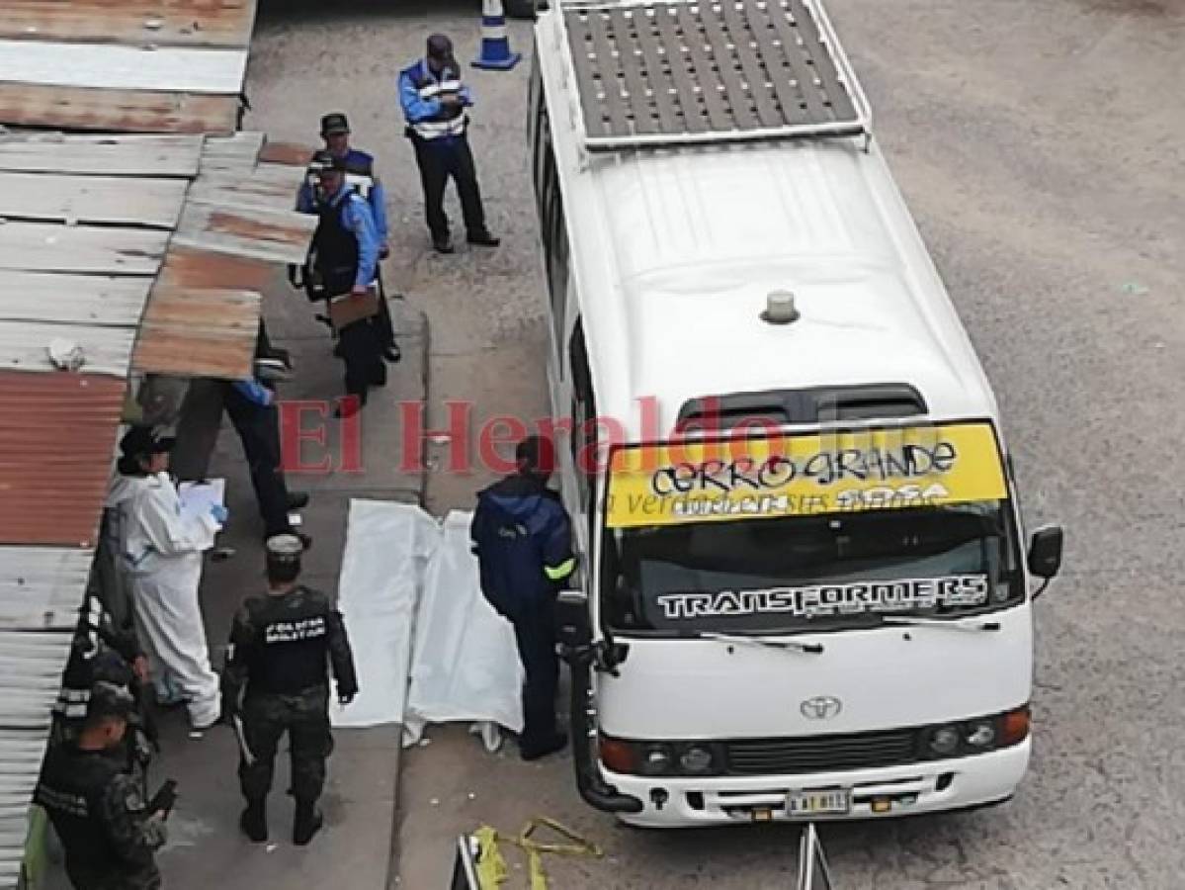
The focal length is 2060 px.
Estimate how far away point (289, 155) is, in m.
11.15
